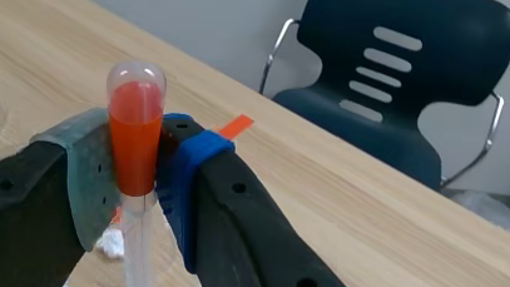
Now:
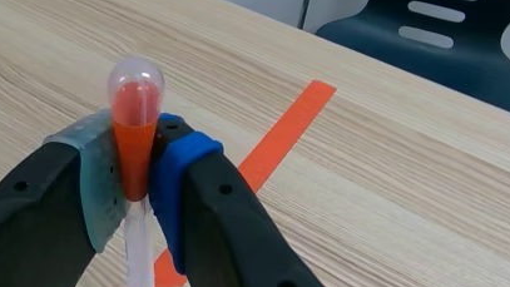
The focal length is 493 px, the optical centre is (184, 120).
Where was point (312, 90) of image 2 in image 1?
[239, 120]
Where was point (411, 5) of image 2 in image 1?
[351, 84]
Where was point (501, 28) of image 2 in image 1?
[418, 111]
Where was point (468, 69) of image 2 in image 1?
[390, 140]
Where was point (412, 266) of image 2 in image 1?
hidden
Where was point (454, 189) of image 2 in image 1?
[309, 184]
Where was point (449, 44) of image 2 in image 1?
[379, 118]
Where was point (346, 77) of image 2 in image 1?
[263, 116]
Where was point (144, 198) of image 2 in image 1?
on the gripper
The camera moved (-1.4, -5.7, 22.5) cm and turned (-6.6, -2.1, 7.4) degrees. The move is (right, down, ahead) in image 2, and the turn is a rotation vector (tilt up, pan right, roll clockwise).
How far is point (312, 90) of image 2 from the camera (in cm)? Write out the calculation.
In image 1: (239, 120)
Lens distortion: small
Without the rotation = (239, 120) rotated by (6.6, 2.1, -7.4) degrees = (254, 55)
Parallax in x = 254 - 312 = -58 px
Pixels from centre = 254 - 184 = 70 px
Depth = (focal length * move right - pixels from centre * move ahead) / parallax = (493 * (-1.4) - 70 * 22.5) / (-58) = (-690.2 - 1575) / (-58) = -2265.2 / (-58) = 39.1 cm
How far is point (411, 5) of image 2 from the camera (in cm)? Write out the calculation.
In image 1: (351, 84)
Lens distortion: small
Without the rotation = (351, 84) rotated by (6.6, 2.1, -7.4) degrees = (365, 2)
Parallax in x = 365 - 411 = -46 px
Pixels from centre = 365 - 184 = 181 px
Depth = (focal length * move right - pixels from centre * move ahead) / parallax = (493 * (-1.4) - 181 * 22.5) / (-46) = (-690.2 - 4072.5) / (-46) = -4762.7 / (-46) = 103.5 cm
